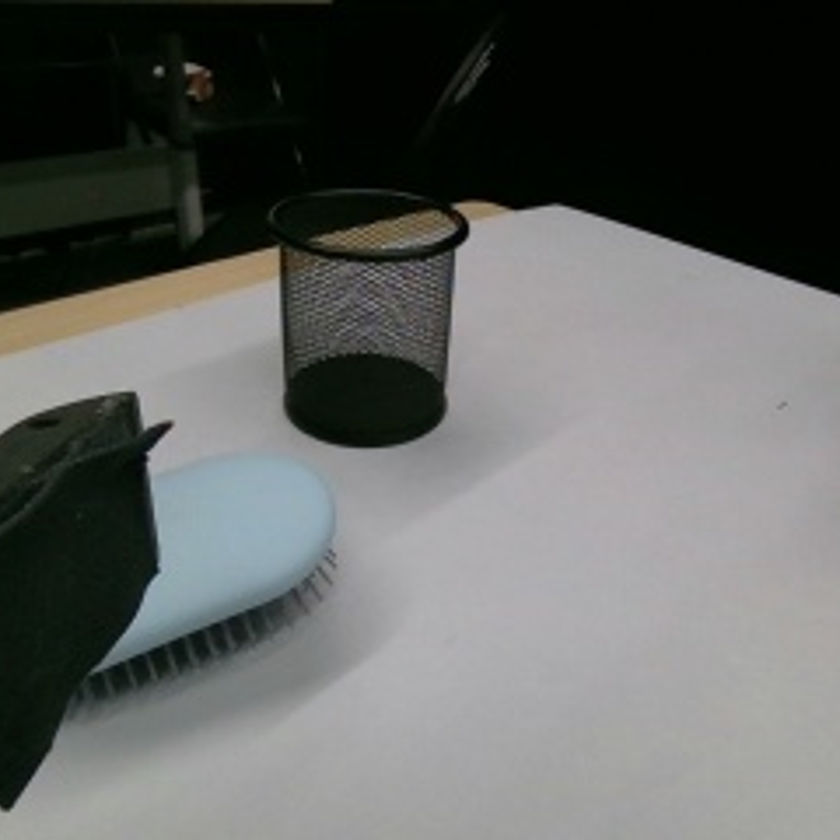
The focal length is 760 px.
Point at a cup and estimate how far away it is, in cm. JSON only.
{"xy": [365, 309], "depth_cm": 32.4}
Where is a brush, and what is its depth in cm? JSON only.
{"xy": [243, 505], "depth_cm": 25.2}
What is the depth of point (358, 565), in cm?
29.6
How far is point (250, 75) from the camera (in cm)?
202.3
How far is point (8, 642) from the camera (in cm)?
6.6
